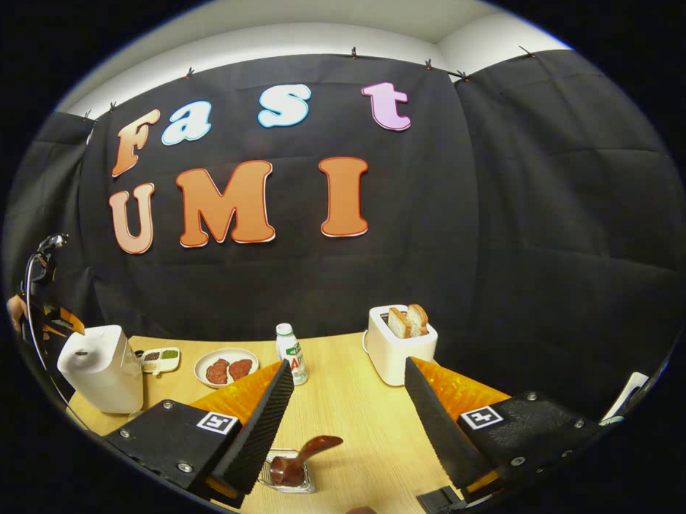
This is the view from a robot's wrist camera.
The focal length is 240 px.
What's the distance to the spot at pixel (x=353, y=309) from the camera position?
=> 81.7 cm
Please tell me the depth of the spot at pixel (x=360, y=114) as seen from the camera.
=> 69.8 cm
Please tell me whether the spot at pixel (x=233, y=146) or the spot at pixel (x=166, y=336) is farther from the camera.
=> the spot at pixel (x=166, y=336)
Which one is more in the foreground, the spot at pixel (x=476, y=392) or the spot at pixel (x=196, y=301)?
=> the spot at pixel (x=476, y=392)
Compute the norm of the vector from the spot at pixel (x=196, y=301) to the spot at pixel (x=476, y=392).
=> 91.4 cm
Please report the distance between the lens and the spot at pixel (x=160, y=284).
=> 71.0 cm
